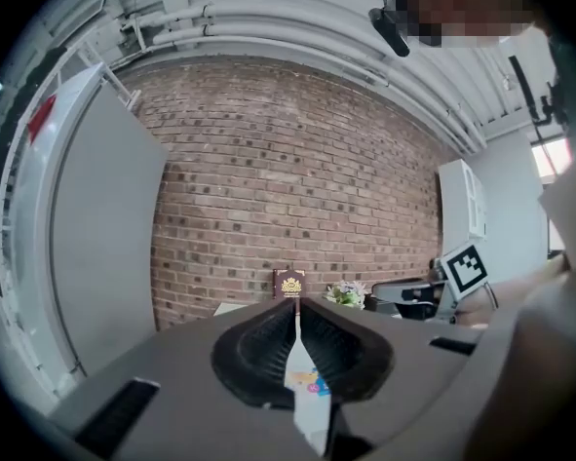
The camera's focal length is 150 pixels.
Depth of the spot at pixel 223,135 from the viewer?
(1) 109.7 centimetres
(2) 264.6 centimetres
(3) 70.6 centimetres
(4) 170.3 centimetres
(3)
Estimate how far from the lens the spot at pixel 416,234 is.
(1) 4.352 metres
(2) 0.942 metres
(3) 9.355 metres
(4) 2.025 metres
(2)
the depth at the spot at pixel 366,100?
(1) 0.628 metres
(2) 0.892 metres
(2)
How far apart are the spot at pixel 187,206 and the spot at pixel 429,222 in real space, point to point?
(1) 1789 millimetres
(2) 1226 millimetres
(1)
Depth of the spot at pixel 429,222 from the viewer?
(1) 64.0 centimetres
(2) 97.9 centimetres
(2)
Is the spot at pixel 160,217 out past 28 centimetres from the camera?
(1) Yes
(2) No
(1)
